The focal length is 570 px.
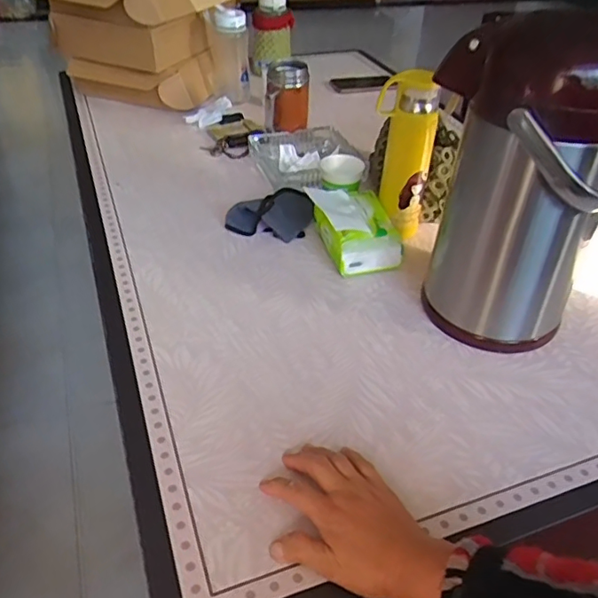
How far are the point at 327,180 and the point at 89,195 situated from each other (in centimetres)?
43.4

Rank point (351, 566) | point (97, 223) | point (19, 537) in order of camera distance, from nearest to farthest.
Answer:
point (351, 566) → point (97, 223) → point (19, 537)

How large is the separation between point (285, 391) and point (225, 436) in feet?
0.324

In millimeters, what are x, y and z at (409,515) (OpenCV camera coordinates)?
(102, 201, 525)

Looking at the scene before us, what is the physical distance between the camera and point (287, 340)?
2.450ft

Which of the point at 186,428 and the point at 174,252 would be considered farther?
the point at 174,252

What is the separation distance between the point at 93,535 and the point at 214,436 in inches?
24.04

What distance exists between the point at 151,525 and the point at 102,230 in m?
0.541

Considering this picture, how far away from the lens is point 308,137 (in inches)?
49.37

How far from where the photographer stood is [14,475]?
118.4cm

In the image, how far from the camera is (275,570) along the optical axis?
1.616ft

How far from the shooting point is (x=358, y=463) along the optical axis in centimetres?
56.0

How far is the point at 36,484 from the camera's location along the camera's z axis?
1.158 m

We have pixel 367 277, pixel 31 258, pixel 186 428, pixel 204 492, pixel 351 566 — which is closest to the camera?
pixel 351 566

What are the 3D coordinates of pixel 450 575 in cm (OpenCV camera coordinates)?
(11.3, 20.7, 42.3)

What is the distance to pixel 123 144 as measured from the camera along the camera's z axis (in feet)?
3.951

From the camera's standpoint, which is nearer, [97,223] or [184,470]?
[184,470]

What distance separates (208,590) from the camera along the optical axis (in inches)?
18.86

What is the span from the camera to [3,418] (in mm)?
1315

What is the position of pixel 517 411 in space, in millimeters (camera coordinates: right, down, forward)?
(255, 131, 660)

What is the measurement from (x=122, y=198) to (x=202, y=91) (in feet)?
1.730

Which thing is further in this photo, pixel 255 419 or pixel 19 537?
pixel 19 537

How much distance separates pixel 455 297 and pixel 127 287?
1.553ft
